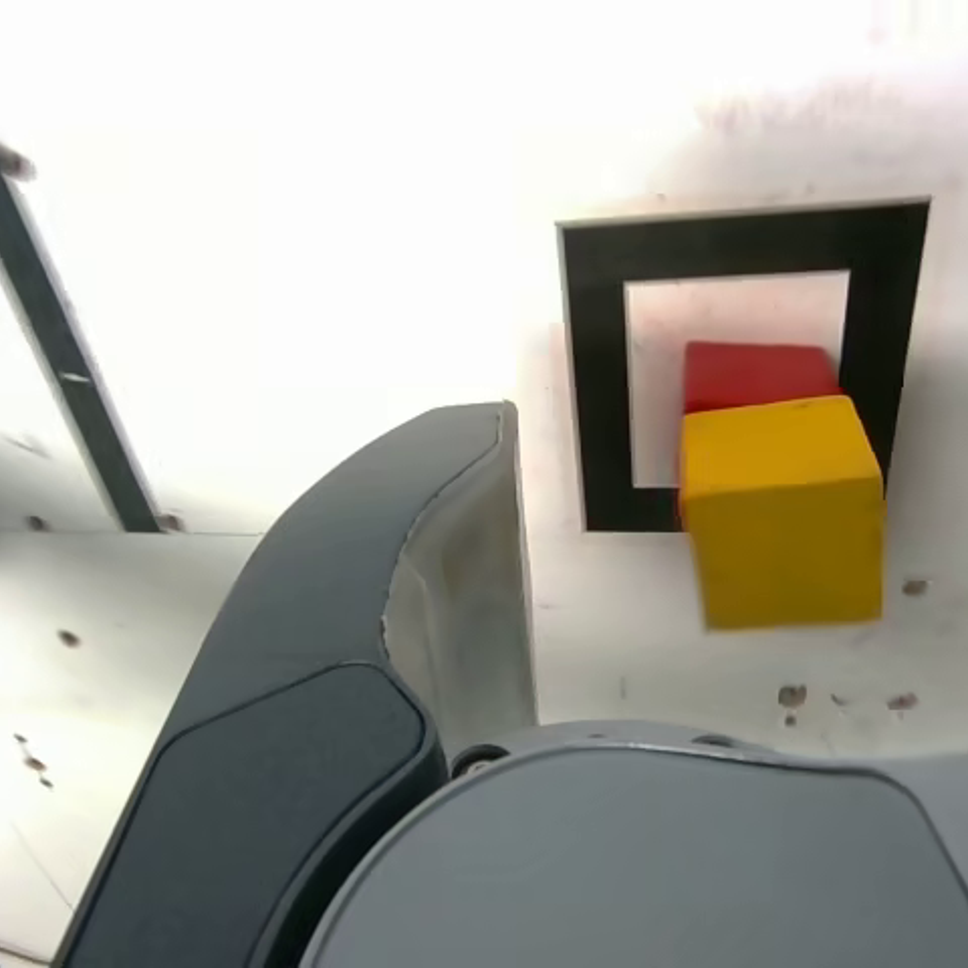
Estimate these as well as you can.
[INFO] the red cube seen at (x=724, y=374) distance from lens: 8.6 inches
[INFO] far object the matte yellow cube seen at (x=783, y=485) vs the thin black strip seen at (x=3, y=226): the thin black strip
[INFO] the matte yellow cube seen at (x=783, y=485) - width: 1.7 inches
